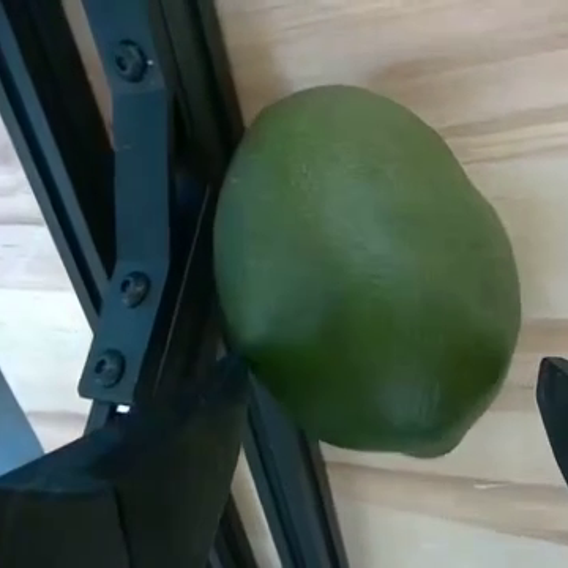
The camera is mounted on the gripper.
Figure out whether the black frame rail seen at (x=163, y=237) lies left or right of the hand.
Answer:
left
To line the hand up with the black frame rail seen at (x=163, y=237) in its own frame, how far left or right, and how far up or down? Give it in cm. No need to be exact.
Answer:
5 left / 3 up
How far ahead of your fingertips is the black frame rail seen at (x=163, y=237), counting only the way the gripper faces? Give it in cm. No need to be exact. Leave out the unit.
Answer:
1
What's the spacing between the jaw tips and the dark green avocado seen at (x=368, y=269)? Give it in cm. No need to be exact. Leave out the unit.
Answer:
3
